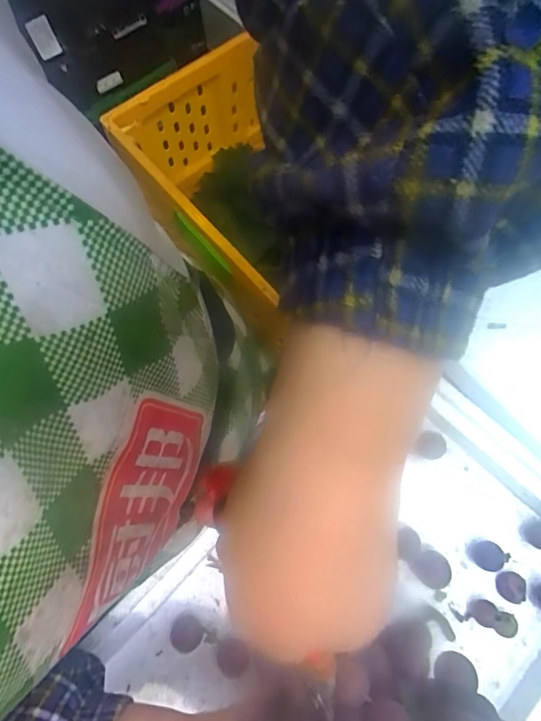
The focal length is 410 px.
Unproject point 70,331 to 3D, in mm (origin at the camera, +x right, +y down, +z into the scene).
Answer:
(-70, -10, 144)

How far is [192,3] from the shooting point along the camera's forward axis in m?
1.066

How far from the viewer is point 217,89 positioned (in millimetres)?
567

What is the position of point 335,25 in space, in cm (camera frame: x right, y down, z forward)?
(1.3, -6.9, 8.4)

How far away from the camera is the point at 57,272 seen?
134 mm

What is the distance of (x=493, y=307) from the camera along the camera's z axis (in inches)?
16.26

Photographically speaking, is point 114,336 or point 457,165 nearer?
point 457,165

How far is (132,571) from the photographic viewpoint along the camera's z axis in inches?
8.73

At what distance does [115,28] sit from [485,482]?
1.071 metres

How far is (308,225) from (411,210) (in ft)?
0.087

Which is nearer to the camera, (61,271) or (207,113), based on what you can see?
(61,271)

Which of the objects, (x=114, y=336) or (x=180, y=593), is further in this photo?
(x=180, y=593)

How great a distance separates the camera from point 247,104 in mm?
613

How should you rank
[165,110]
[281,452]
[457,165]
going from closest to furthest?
[457,165]
[281,452]
[165,110]

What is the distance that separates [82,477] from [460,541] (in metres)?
0.326

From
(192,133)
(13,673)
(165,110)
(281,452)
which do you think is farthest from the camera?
(192,133)

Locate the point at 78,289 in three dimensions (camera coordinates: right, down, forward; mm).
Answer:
(-66, -24, 140)

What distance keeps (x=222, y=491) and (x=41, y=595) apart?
79 mm

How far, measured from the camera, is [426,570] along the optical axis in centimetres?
33.7

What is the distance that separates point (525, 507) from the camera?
360 mm

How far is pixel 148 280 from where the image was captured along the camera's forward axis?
0.164 meters
